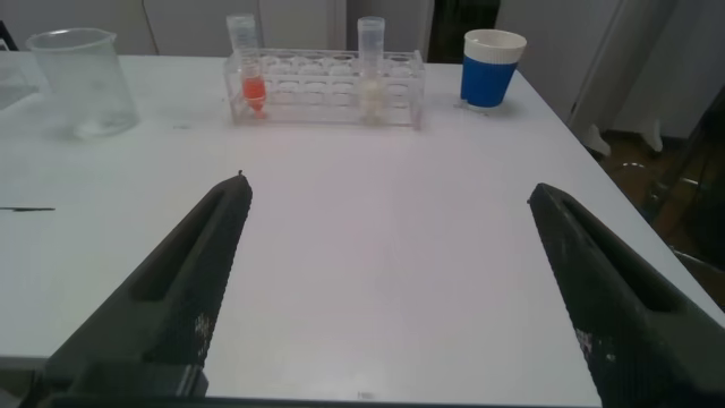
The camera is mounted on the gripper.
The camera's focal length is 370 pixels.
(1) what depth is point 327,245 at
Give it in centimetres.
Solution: 30.8 cm
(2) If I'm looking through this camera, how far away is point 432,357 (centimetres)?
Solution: 23.4 cm
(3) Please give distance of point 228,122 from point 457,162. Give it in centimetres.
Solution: 28.7 cm
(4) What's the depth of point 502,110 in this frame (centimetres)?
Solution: 51.0 cm
